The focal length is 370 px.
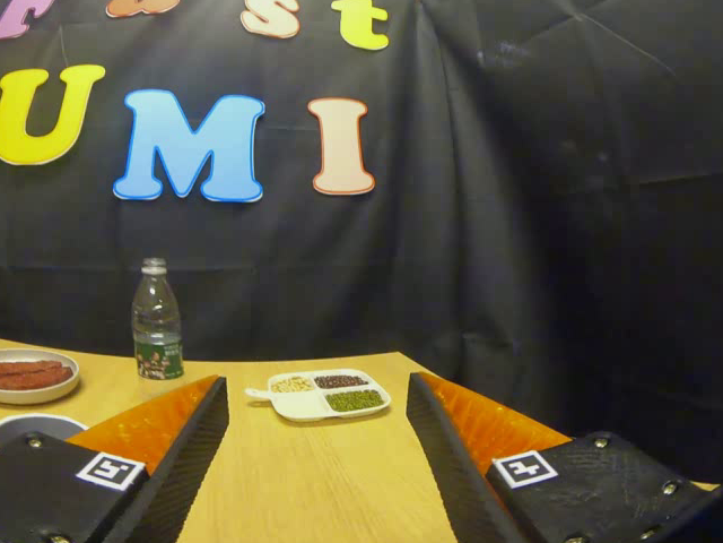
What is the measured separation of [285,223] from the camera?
80.9 cm

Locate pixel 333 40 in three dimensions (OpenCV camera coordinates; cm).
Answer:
(-6.1, -71.1, 81.5)

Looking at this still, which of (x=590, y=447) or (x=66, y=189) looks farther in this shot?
(x=66, y=189)

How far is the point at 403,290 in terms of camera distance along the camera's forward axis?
93.5cm

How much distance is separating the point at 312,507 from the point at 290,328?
1.970 feet

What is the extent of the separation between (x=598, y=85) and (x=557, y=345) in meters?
0.694

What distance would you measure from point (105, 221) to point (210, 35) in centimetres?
58.6

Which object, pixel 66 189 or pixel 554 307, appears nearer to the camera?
pixel 66 189

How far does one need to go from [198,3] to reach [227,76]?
0.301 m

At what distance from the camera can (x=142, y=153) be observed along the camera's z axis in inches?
26.32

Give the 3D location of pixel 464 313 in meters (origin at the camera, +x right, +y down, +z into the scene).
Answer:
(0.265, 0.128, 0.922)

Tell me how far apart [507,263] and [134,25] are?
1181mm

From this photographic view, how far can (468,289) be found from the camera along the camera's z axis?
915 millimetres

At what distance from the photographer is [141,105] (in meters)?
0.652

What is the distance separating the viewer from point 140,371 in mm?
400

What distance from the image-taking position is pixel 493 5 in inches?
29.65

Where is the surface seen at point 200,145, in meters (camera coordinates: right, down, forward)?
(-0.354, -0.315, 0.718)

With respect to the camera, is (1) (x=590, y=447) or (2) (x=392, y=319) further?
(2) (x=392, y=319)

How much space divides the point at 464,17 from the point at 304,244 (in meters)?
0.916

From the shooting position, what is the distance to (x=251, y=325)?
0.793m

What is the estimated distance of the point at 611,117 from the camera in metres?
0.602
